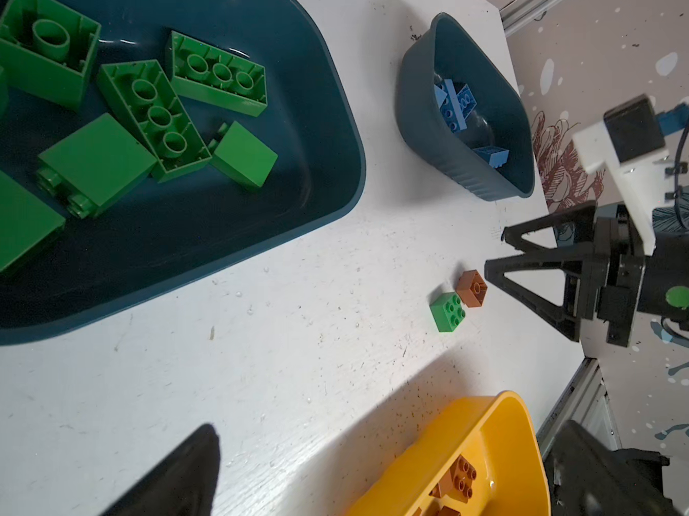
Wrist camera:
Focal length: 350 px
Prompt: right shift needed to reach the yellow tray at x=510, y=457? Return a boolean.
Response: true

Prompt: Estimate the camera's range to the yellow tray. In metres, please.
Response: 0.395

Prompt: Looking at the wrist camera feed, what's the up/down separation between the yellow tray and the gripper's pointing line, in metres? Count up as positive.
Response: -0.296

